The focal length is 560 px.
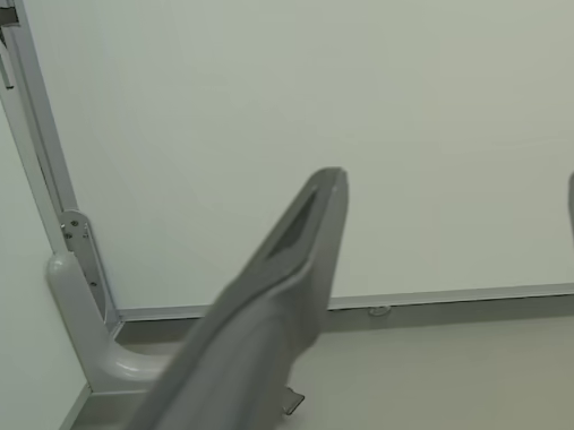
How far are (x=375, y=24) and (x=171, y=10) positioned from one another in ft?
0.72

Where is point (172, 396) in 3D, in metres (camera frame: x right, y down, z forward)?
(-0.012, 0.021, 0.071)

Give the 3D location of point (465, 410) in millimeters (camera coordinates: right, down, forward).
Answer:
(226, 252, 700)

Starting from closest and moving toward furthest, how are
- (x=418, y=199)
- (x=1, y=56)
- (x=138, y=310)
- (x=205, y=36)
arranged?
(x=1, y=56) < (x=205, y=36) < (x=418, y=199) < (x=138, y=310)

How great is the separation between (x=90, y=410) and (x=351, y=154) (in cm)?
46.3

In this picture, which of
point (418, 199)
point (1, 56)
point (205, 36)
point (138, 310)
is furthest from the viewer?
point (138, 310)

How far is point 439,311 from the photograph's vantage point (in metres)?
0.86

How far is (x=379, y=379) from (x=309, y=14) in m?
0.48

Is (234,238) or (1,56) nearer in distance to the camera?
(1,56)

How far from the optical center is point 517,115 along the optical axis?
2.092ft

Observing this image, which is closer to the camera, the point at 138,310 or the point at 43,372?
the point at 43,372

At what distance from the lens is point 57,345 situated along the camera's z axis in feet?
2.22

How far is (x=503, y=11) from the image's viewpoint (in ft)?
1.90

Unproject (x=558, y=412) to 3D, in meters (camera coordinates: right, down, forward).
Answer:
(0.339, 0.256, 0.666)

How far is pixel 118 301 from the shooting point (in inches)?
33.34

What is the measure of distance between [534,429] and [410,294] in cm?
24.0

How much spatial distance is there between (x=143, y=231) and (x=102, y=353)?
154 millimetres

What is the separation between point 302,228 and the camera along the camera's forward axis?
0.09 meters

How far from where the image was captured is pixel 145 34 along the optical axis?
2.141 ft

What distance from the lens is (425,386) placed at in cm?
74.5

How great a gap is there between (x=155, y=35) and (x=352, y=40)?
0.706 ft

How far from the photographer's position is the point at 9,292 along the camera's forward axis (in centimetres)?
60.3
